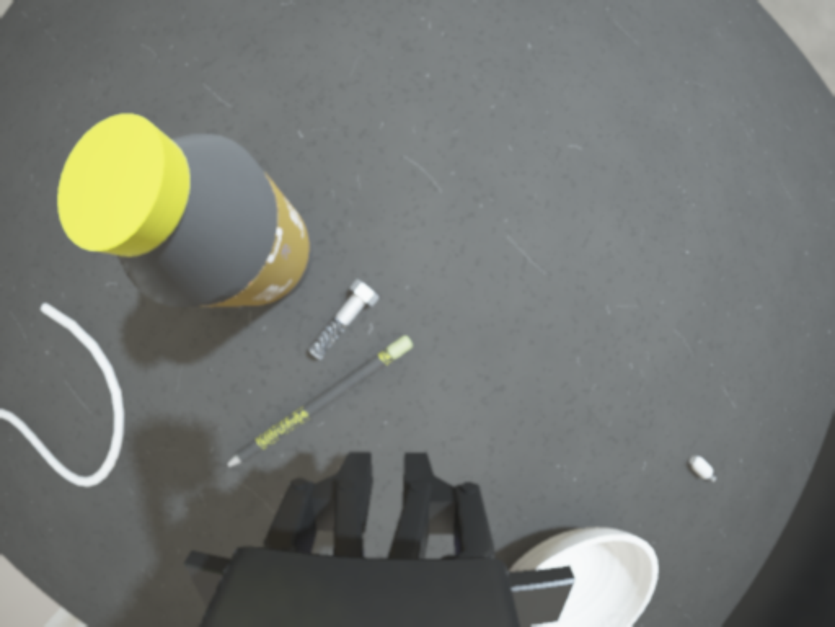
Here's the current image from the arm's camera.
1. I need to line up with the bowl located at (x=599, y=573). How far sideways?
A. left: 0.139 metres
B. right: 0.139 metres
B.
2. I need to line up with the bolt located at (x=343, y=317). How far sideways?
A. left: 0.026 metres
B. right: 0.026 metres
A.
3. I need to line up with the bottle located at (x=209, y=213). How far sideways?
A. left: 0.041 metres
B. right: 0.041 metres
A.
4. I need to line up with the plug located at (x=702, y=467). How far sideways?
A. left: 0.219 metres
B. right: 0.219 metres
B.
